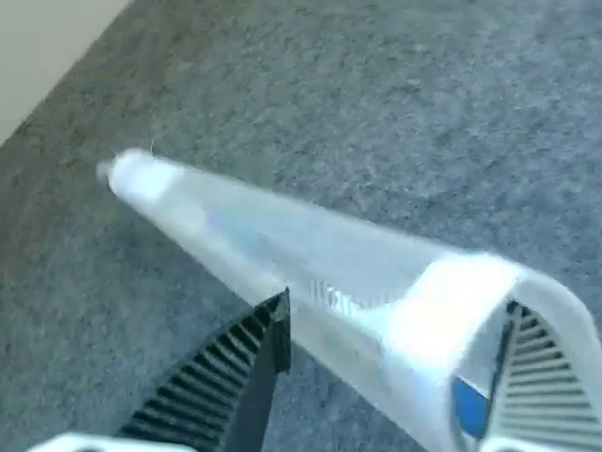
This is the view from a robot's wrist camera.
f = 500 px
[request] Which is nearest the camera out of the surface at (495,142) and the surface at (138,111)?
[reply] The surface at (495,142) is nearer the lens.
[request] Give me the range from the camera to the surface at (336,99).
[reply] That's 0.321 metres.
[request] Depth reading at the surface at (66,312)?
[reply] 0.363 metres from the camera.
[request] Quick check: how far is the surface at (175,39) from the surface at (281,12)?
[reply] I'd say 0.087 metres.
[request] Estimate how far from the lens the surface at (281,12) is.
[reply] That's 0.352 metres.
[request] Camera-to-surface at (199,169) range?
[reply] Close to 0.349 metres.
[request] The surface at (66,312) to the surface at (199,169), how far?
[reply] roughly 0.142 metres
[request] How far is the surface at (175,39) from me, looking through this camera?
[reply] The depth is 0.382 metres.
